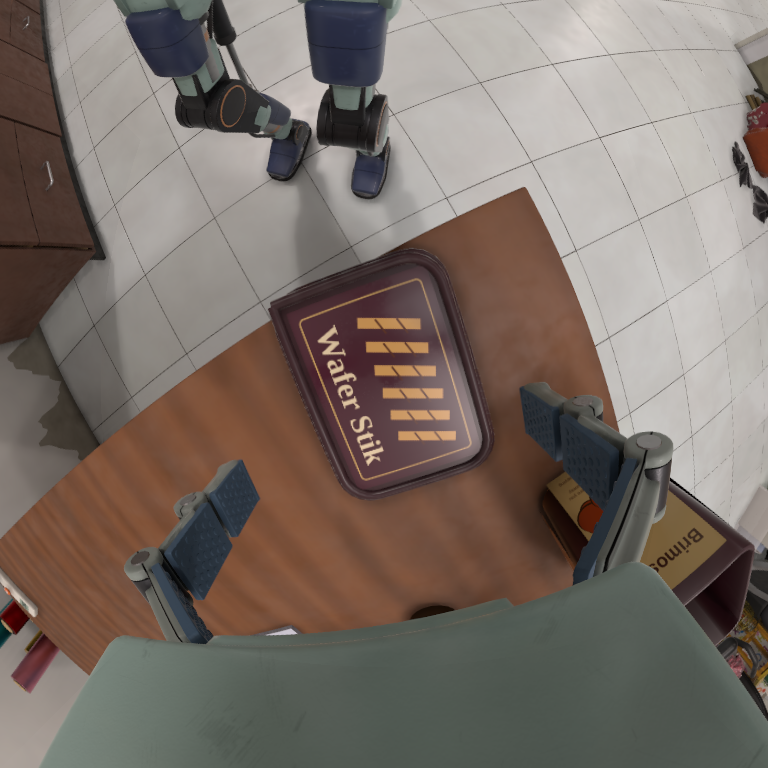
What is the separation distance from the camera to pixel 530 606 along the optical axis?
3.8 cm

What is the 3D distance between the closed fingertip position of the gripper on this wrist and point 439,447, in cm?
9.6

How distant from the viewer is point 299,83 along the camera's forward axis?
2.627 ft

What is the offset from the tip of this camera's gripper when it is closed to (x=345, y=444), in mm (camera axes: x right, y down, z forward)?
(-26, 12, 84)

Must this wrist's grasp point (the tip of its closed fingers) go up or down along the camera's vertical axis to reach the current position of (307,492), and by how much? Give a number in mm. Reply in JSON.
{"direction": "down", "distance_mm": 58}

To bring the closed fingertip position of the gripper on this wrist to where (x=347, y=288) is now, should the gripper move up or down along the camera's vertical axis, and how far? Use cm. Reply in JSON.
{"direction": "up", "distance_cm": 9.2}

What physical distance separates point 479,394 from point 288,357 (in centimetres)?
13.1

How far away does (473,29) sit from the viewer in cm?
73.9

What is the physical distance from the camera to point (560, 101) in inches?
31.75

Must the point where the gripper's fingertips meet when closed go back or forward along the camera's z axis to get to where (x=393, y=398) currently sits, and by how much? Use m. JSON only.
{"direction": "forward", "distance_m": 0.076}

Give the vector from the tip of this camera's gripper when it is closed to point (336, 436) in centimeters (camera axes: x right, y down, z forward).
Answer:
(-3.3, 0.6, 8.3)

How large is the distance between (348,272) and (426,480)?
0.155 m

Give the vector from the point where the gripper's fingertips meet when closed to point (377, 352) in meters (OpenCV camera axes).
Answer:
(-0.003, -0.051, 0.067)

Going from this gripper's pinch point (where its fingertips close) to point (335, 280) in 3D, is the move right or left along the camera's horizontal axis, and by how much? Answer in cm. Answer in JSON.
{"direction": "left", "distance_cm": 3.0}

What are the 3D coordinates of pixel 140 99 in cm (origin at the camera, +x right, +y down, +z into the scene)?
(-85.4, -99.8, 77.2)

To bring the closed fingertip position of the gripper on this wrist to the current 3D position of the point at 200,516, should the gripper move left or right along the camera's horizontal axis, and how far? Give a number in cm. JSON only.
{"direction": "left", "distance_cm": 7.1}

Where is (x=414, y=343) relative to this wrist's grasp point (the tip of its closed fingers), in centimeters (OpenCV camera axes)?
(2.1, -5.7, 6.6)

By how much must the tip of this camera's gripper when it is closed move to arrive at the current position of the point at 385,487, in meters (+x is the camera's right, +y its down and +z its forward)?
(0.002, 0.047, 0.094)

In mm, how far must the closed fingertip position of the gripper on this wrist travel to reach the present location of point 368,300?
103

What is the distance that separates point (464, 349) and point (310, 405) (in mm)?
109
